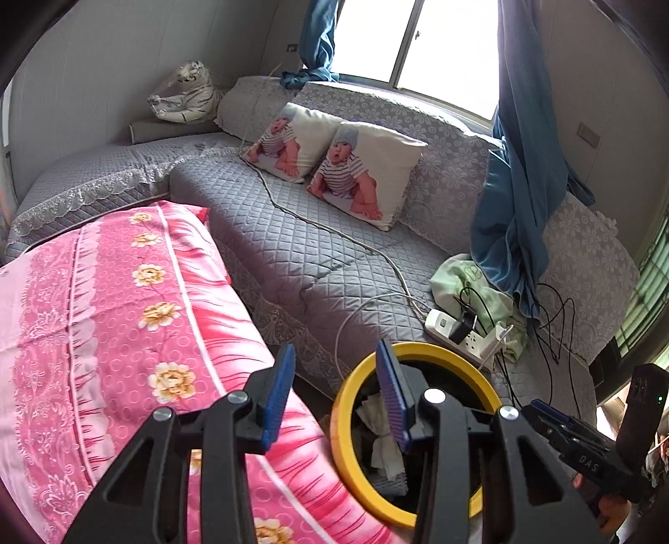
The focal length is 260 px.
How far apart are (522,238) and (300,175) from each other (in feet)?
2.96

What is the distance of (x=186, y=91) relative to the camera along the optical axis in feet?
4.05

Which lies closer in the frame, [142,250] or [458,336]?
[142,250]

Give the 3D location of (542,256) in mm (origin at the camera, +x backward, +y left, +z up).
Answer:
(-614, -660, 90)

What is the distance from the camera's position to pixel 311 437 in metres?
0.24

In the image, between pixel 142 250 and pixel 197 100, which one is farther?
pixel 197 100

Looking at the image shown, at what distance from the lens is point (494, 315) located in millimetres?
554

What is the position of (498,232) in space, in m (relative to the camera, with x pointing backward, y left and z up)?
(-0.715, -0.543, 0.174)

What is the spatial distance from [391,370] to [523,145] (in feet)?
3.03

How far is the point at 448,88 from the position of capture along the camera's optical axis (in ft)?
3.58

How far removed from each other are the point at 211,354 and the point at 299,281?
35.7 cm

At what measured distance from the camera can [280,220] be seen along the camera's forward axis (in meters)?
0.74

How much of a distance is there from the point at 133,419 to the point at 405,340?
1.594ft

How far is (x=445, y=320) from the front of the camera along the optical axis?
1.807 feet

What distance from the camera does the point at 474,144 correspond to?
80.3 cm

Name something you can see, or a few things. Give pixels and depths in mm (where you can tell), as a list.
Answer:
- hanging blue curtain [514,201]: 659 mm
- pink flowered bedspread [104,317]

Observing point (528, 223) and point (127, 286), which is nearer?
point (127, 286)

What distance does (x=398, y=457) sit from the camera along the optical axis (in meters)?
0.36
